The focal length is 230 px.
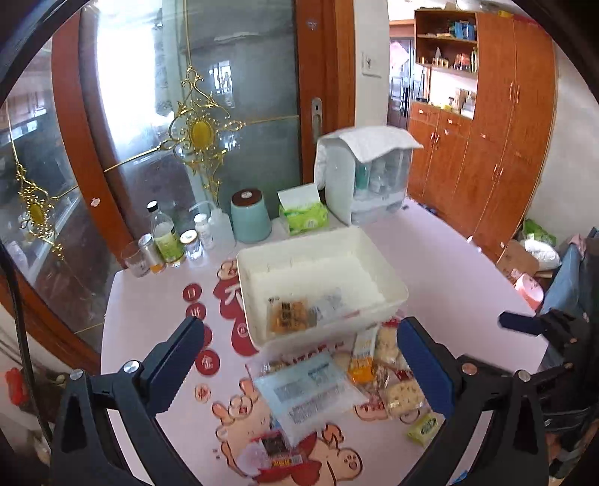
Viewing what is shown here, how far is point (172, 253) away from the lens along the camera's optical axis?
0.58 m

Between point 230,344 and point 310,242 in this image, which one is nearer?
point 230,344

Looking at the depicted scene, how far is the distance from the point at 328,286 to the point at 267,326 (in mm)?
179

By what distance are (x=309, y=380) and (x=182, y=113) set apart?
66.0cm

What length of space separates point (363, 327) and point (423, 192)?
2.14 meters

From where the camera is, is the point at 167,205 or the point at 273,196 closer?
the point at 167,205

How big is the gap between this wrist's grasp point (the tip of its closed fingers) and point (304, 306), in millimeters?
335

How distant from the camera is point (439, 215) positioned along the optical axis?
1.97m

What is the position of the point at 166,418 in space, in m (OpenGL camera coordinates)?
(-0.256, -0.320, -0.304)

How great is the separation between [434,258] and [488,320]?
251mm

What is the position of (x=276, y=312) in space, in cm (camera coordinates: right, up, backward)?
(-4.3, -11.7, -44.2)

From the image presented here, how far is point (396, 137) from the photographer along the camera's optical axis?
0.56m

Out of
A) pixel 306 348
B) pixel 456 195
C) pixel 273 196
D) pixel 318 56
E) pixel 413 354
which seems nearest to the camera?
pixel 413 354

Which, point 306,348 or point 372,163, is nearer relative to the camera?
point 306,348

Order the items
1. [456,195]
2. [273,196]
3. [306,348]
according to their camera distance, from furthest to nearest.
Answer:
[456,195] → [273,196] → [306,348]

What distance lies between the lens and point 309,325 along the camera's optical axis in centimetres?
42.4

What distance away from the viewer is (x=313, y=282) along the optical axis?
55.3 centimetres

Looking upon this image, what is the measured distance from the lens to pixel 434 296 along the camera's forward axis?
0.50m

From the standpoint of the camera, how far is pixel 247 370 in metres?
0.40

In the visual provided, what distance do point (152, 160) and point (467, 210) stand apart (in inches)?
88.01

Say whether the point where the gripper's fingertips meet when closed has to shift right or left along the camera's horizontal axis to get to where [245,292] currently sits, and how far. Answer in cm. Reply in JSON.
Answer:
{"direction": "left", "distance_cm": 10.7}

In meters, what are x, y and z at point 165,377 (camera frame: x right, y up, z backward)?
(-0.050, -0.047, -0.067)

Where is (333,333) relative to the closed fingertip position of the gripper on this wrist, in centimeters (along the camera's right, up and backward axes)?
(6.6, -11.3, -27.5)

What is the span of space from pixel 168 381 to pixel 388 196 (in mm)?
701

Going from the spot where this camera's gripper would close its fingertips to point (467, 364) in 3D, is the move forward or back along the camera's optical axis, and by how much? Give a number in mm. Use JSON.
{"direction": "back", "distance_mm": 69}

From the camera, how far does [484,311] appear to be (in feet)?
1.46

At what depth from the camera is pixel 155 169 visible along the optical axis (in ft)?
1.68
